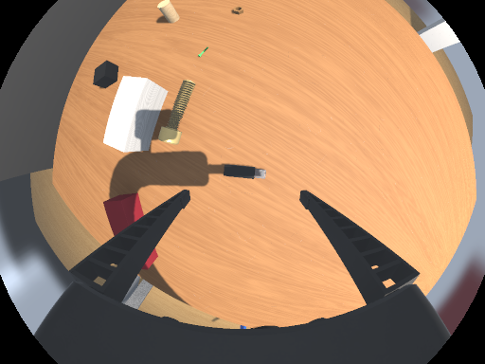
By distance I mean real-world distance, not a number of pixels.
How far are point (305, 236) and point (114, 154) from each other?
36.6 cm

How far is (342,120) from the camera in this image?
0.658ft

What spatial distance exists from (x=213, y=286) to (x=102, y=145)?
0.355m

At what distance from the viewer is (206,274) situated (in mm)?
266

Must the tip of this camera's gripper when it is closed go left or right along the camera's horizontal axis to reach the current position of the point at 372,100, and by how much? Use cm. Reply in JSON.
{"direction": "right", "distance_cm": 22.1}

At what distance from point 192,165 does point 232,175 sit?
0.062m

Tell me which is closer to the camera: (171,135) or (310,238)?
(171,135)

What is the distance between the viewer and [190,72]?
19.7 centimetres

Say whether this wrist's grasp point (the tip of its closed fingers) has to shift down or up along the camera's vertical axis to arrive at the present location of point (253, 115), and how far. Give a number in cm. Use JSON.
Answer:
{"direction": "up", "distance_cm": 10.2}

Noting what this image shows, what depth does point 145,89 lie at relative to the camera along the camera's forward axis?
0.505 ft

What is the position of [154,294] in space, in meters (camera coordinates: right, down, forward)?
(-1.180, 1.496, 1.556)

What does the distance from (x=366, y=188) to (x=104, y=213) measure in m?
0.514

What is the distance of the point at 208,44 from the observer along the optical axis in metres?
0.185

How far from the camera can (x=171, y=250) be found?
0.847ft

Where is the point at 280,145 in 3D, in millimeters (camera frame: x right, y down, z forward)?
(53, -50, 214)

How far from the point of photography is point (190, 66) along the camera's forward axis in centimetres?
19.4

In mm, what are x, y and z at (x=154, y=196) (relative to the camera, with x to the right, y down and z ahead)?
(-146, 24, 239)

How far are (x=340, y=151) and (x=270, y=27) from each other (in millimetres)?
230

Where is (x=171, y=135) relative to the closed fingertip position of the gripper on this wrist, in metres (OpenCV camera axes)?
(-0.094, -0.073, 0.048)

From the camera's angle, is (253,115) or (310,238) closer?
(253,115)

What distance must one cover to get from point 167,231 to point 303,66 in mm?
346

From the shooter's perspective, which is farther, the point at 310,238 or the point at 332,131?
the point at 310,238

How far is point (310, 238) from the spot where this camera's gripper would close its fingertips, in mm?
169

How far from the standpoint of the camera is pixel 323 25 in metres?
0.163

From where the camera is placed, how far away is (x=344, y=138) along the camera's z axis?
0.676 ft
